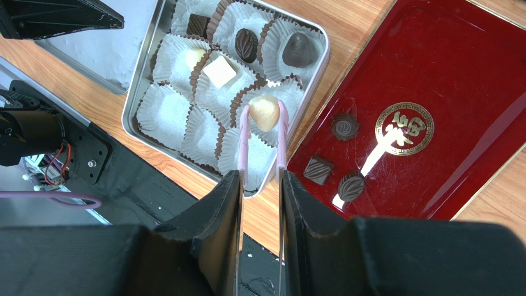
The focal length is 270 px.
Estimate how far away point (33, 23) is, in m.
0.214
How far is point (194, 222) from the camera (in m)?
0.079
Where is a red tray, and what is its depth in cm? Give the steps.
Pixel: (439, 68)
Opposite edges: (351, 68), (499, 167)
Size in the image = sqrt((499 - 351)^2 + (167 - 68)^2) = 178 px
Real size: about 16.6 cm
Depth = focal length * real size / size in the image = 270 * 16.6 / 178 = 25.2 cm
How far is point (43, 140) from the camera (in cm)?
35.6
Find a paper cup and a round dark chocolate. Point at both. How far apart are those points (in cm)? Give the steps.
Paper cup: pixel (163, 110), depth: about 34.1 cm
Round dark chocolate: pixel (346, 126), depth: about 27.3 cm
Difference in the image plane: about 21.5 cm
Depth difference = 34.1 - 27.3 = 6.8 cm
Distance = sqrt(difference in the image plane^2 + depth difference^2) = sqrt(21.5^2 + 6.8^2) = 22.5 cm
